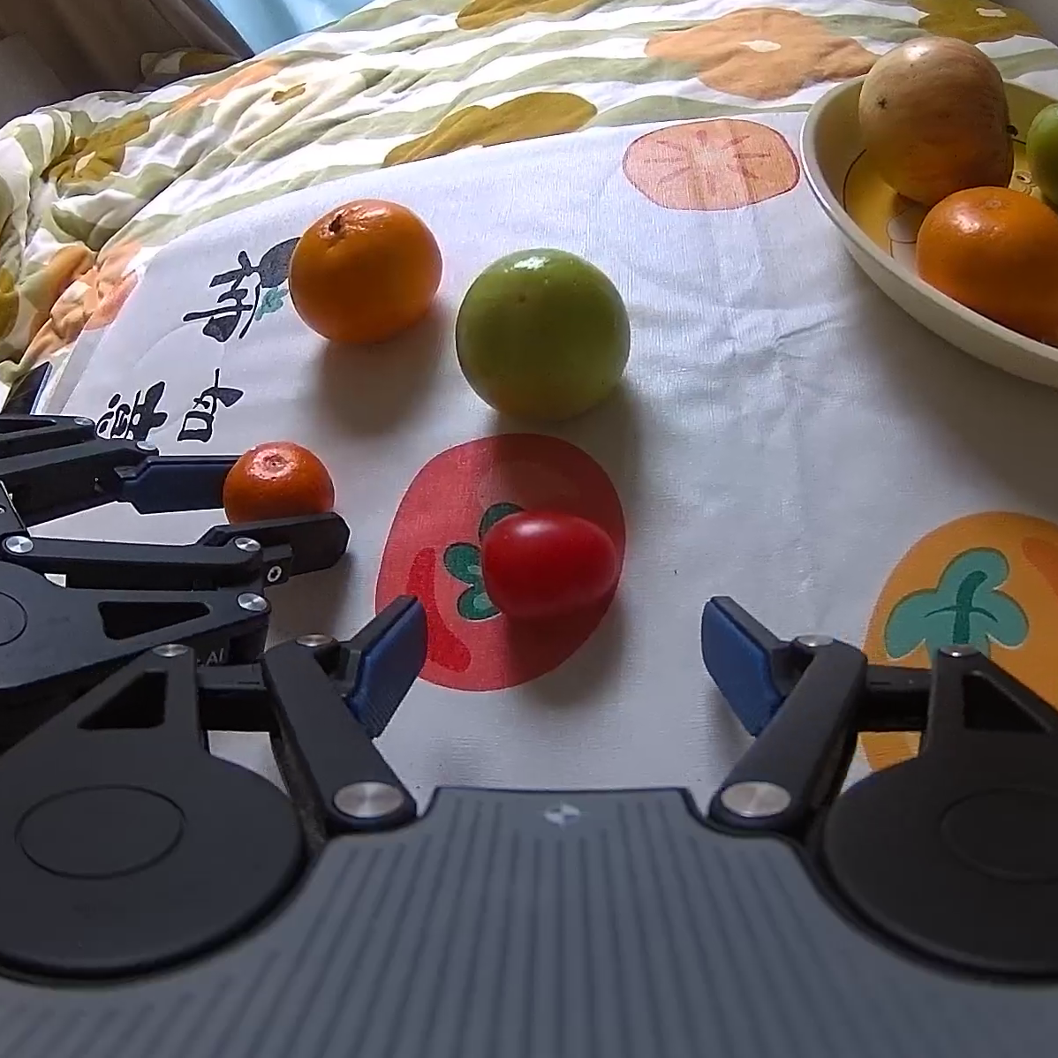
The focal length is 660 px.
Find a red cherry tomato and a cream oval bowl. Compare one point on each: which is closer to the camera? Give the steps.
Red cherry tomato: pixel (547, 565), depth: about 16.8 cm
Cream oval bowl: pixel (832, 143), depth: about 23.5 cm
Comparison: 16.8 < 23.5
Closer to the camera: red cherry tomato
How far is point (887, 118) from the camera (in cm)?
20.1
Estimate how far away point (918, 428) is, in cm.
18.7
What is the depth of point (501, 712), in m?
0.169
